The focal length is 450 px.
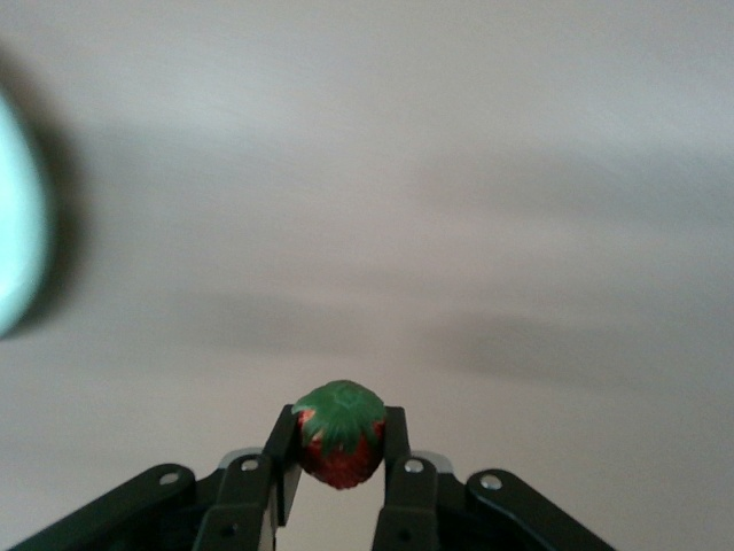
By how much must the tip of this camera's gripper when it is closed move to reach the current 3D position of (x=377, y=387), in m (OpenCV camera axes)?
(0.015, 0.000, 0.096)

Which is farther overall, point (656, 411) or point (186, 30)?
point (656, 411)

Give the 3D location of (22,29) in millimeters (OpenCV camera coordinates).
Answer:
(-178, -128, 227)

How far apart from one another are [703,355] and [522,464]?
4.49 inches

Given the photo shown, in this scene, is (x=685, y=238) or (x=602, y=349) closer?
(x=685, y=238)

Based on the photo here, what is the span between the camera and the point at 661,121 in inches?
7.94

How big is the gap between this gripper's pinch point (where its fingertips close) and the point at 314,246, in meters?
0.112

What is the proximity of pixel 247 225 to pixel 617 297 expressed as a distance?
0.652ft

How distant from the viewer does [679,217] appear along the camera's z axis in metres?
0.213

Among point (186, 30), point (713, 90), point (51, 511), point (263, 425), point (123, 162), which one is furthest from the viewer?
point (51, 511)

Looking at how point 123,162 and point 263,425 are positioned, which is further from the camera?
point 263,425

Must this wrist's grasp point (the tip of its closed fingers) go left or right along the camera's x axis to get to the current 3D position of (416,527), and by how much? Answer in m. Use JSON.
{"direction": "right", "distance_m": 0.019}

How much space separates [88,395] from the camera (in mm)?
289

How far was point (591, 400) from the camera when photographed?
0.246 metres

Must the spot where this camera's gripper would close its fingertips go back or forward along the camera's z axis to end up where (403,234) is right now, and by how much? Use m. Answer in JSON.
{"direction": "forward", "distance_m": 0.068}

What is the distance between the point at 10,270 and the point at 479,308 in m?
0.260

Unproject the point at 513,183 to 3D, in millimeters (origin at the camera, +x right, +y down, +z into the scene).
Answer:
(70, -48, 218)

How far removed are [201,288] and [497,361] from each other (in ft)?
0.567

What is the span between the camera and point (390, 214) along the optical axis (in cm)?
23.0

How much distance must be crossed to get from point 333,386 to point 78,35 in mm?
222

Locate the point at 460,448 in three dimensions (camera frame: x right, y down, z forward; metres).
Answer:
(0.054, 0.100, 0.265)

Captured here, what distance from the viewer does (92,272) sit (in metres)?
0.262

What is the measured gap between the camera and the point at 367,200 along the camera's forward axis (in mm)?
229

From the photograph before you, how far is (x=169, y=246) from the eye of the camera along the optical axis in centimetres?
25.1

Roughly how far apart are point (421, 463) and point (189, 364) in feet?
0.648

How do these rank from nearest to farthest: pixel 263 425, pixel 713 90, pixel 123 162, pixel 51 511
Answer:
pixel 713 90 → pixel 123 162 → pixel 263 425 → pixel 51 511

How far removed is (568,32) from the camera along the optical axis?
0.644 ft
